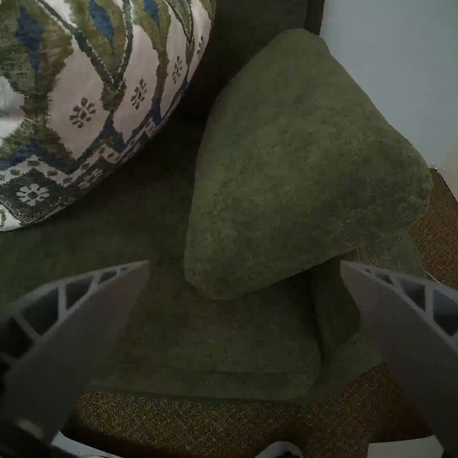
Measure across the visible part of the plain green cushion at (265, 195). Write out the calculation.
Real span: about 28.4 cm
Endpoints: (184, 264), (373, 105)
Span in the image = sqrt((373 - 184)^2 + (264 - 105)^2) = 247 px
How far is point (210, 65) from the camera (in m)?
0.650
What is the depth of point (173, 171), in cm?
56.4
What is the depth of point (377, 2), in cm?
92.4
